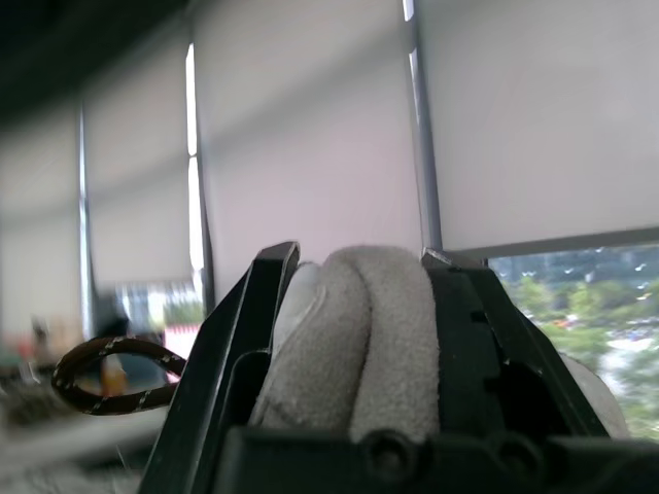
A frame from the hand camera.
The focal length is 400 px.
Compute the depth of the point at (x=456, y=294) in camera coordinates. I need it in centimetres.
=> 7.3 cm
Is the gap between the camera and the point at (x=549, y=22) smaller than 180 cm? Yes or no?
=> Yes
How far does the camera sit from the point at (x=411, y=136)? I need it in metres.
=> 1.087 m
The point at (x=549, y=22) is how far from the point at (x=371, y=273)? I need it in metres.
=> 0.995 m
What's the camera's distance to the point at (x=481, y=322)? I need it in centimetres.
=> 6.8 cm
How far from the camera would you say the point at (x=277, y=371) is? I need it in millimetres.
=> 60 mm
